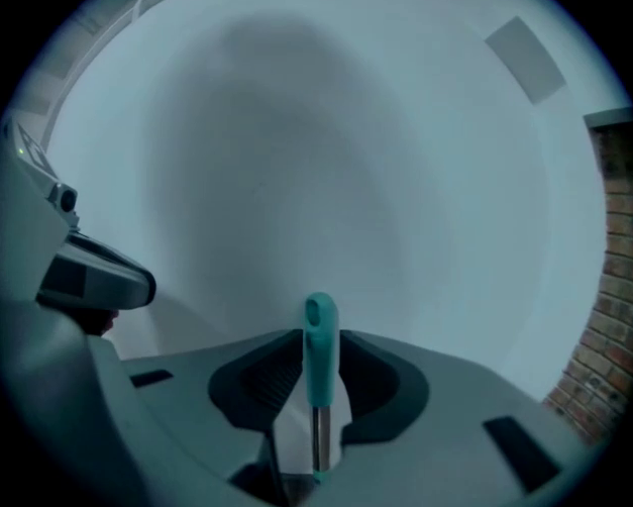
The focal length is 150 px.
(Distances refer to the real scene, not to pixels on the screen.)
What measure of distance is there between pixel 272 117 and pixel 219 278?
13.5cm

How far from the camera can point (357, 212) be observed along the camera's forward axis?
4.25 inches

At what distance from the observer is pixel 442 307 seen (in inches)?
4.99

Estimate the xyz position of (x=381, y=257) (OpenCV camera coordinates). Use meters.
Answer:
(0.051, 0.003, 0.114)

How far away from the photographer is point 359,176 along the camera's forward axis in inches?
4.07

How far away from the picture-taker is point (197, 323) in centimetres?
11.9

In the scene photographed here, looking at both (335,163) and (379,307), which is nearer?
(335,163)

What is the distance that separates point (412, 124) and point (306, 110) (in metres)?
0.093

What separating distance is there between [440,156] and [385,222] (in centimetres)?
9.0

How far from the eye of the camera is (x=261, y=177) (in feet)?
0.331

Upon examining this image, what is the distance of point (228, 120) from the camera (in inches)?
3.55

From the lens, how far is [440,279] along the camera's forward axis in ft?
0.397

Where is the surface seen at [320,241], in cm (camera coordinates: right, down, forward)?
(0.3, -0.8, 11.1)

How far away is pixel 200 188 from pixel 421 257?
19.3 centimetres

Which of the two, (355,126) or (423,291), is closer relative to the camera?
(355,126)

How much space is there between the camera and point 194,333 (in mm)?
121

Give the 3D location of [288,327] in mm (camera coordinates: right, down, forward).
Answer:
(-24, 63, 120)

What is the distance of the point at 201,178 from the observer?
9.8 cm

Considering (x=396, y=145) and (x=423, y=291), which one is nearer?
(x=396, y=145)

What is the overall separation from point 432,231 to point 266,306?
0.511ft

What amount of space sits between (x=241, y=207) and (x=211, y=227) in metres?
0.030
